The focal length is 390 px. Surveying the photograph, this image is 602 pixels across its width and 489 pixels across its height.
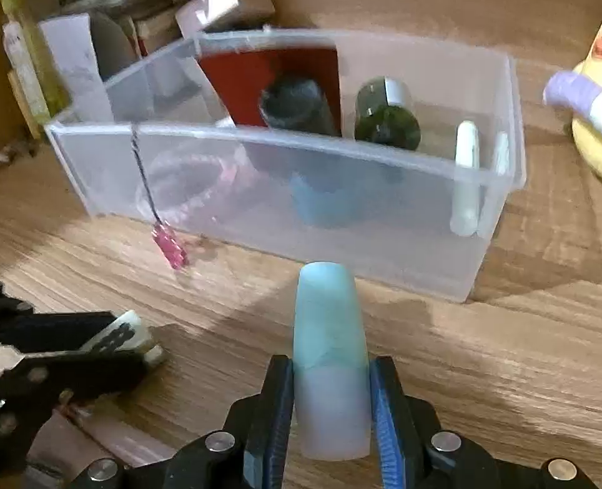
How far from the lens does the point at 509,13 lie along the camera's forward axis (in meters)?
0.26

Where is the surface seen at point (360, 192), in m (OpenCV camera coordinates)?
(0.022, -0.020, 0.144)

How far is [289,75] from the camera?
141 mm

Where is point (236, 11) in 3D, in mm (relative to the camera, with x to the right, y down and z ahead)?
(-63, -218, 310)

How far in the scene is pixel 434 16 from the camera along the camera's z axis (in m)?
0.30

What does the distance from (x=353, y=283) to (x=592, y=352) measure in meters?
0.12

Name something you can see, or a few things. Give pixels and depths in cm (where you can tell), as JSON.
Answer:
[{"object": "clear bin", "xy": [335, 210]}, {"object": "pale blue tube", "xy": [330, 360], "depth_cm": 11.2}, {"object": "wooden table", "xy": [554, 372], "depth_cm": 13.2}]

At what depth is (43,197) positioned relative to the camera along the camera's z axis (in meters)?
0.29

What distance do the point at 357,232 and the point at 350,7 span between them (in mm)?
284

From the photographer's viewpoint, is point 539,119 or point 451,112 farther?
point 539,119

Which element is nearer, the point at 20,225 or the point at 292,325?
the point at 292,325

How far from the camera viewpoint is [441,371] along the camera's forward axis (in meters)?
0.14

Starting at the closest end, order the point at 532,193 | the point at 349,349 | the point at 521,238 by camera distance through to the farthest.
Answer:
the point at 349,349 → the point at 521,238 → the point at 532,193

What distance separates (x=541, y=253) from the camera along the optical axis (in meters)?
0.18

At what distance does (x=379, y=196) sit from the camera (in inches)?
5.56

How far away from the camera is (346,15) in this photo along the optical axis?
334 millimetres

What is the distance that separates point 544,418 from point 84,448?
0.20 m

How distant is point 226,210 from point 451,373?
12.9cm
